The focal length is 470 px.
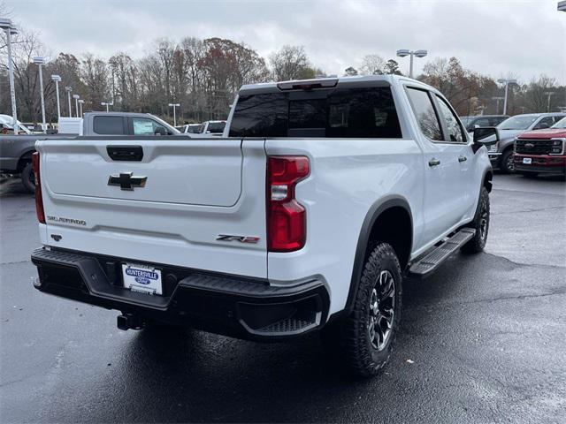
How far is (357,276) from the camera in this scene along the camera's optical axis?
2.84m

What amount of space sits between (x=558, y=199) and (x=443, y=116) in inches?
297

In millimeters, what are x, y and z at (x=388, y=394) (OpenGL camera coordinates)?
(666, -1150, -2990)

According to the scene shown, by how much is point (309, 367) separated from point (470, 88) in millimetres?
59516

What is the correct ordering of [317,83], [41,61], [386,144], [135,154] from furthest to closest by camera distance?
[41,61]
[317,83]
[386,144]
[135,154]

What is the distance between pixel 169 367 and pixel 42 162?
5.45 feet

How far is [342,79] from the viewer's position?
428 centimetres

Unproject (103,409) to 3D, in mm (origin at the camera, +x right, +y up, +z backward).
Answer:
(-1092, -1199, -2881)

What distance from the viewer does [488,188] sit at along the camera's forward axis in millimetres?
6402

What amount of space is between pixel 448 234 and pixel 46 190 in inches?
151

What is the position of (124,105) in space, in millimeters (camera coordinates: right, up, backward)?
(-25120, 16863, -75125)

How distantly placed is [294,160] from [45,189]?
1888 mm

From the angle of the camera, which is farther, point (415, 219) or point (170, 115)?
point (170, 115)

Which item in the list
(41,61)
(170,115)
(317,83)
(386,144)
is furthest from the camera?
(170,115)

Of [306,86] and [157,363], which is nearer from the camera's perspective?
[157,363]

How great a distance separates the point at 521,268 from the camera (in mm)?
5613

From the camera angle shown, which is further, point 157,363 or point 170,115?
point 170,115

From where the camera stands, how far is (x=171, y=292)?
2.73m

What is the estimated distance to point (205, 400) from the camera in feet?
9.68

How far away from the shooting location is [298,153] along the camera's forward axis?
235 centimetres

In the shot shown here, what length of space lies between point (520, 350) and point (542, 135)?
11455 mm

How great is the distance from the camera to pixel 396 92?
399 centimetres

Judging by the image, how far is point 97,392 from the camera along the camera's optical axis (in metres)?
3.06
